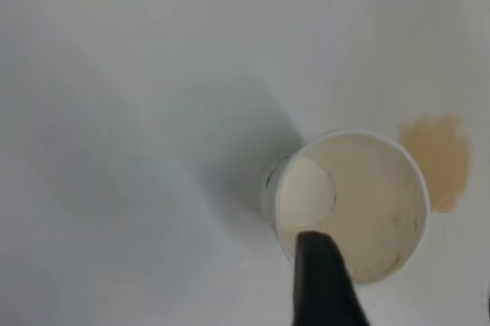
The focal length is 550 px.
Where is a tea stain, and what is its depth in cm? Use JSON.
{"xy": [438, 160], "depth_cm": 43.7}
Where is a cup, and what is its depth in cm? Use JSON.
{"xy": [352, 203], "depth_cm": 37.6}
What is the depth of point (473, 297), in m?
0.441
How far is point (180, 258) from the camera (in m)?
0.408
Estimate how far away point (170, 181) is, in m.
0.407
